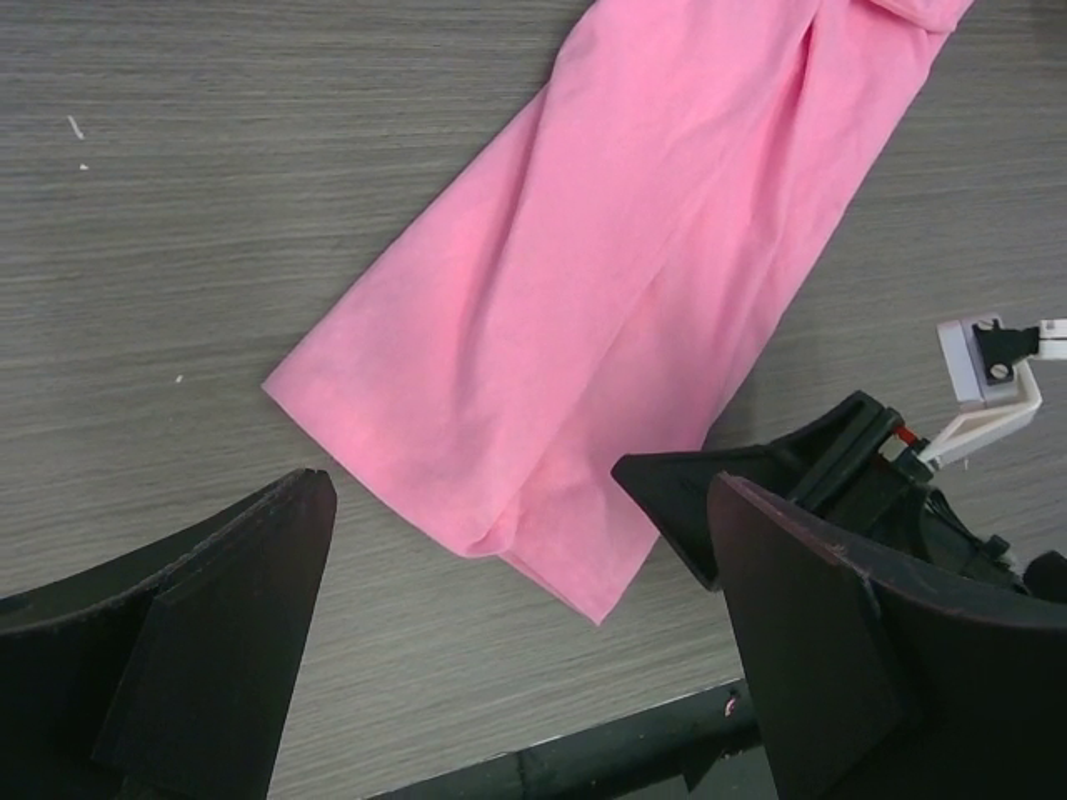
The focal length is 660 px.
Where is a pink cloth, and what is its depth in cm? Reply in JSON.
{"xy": [579, 304], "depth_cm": 33.7}
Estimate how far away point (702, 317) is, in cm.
36.5
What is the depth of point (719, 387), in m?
0.370
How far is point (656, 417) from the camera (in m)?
0.356
